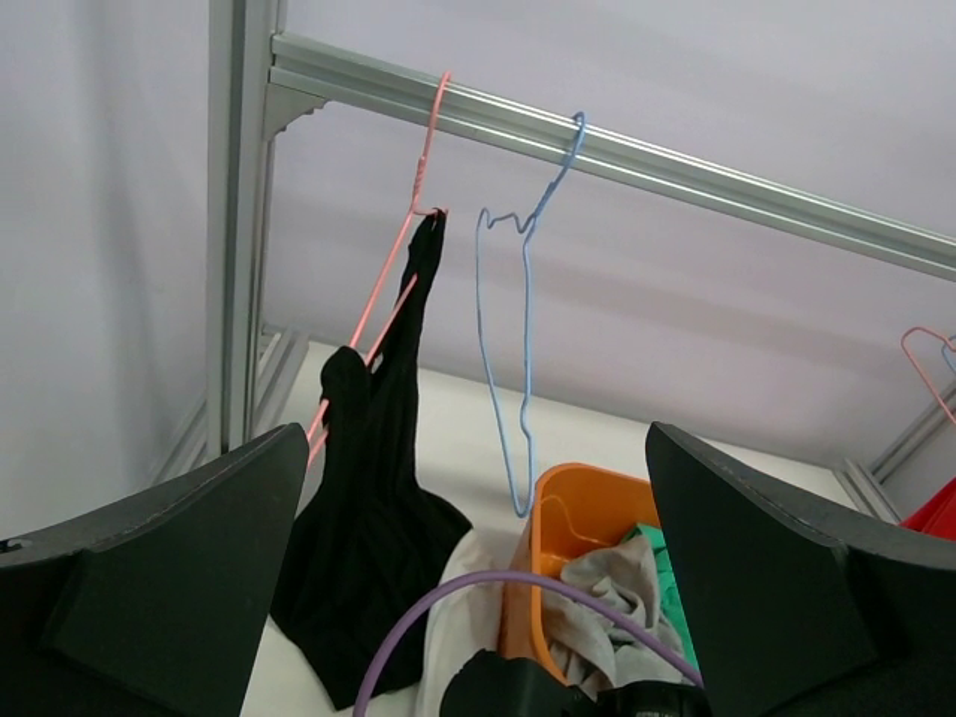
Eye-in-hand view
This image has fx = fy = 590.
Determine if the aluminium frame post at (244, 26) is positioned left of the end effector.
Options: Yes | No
Yes
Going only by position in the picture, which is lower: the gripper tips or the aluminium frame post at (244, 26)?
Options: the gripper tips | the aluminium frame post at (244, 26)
the gripper tips
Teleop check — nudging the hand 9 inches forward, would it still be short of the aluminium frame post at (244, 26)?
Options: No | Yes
Yes
